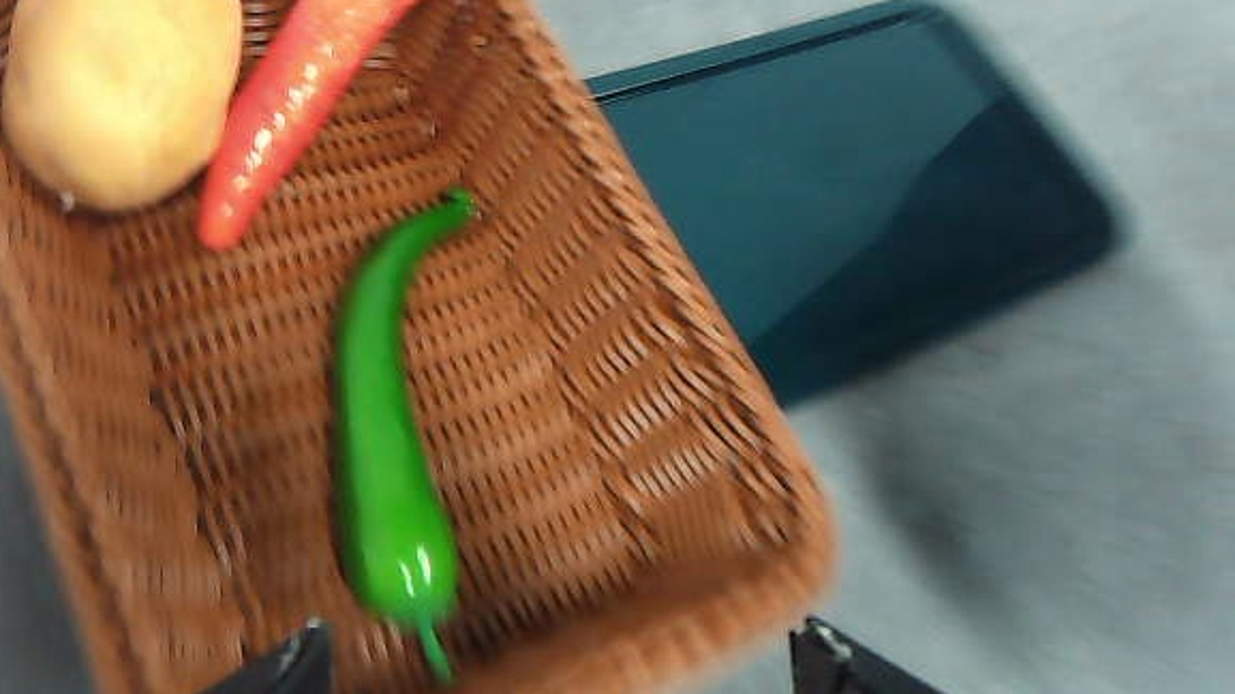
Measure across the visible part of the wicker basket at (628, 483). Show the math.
Real size ≈ 19.7 cm
Opposite edges: (26, 452), (627, 165)
Apparent size = sqrt((627 - 26)^2 + (452 - 165)^2) = 666 px
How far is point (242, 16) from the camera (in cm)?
31.2
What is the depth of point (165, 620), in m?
0.24
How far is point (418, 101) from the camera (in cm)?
37.8
